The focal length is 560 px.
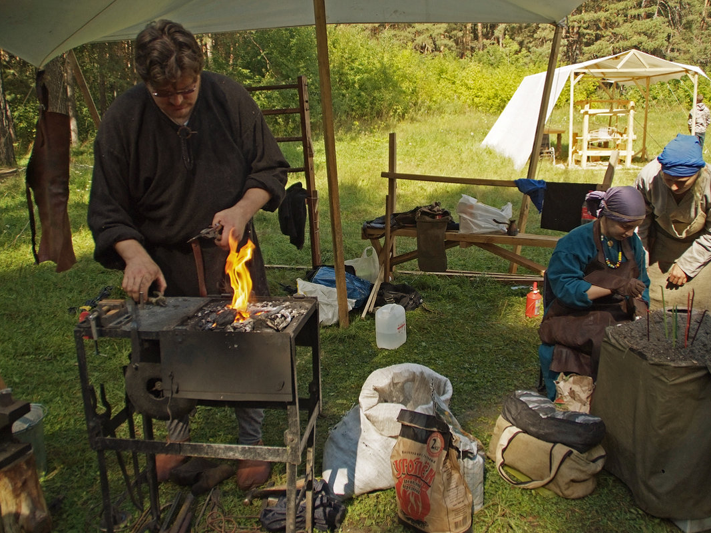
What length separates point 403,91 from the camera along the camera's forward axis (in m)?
19.8

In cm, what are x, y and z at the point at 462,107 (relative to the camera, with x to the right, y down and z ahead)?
(391, -581, 2028)

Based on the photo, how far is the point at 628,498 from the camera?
2.72 metres

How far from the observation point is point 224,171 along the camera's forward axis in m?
2.41

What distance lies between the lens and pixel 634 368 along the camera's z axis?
8.45 feet

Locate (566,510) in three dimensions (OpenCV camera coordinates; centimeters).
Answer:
(102, 118, 269)

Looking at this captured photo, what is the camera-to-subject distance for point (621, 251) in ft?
10.6

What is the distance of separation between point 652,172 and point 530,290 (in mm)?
2056

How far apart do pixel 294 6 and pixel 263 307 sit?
3772 millimetres

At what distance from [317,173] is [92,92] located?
1592 centimetres

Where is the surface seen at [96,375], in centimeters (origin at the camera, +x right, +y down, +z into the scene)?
(-191, 80, 413)

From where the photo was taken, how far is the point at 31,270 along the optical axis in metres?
6.67

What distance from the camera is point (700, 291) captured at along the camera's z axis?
4028 mm

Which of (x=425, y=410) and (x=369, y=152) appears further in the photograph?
(x=369, y=152)

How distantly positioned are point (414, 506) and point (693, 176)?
2659 mm

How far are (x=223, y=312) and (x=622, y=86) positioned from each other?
2630cm

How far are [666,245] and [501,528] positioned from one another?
2483mm

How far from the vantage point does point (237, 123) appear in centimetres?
242

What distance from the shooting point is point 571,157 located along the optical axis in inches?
553

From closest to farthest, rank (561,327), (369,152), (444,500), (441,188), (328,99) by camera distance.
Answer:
(444,500) → (561,327) → (328,99) → (441,188) → (369,152)

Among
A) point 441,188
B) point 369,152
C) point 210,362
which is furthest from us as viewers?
point 369,152

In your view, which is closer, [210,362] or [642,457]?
[210,362]

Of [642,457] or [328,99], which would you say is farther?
[328,99]
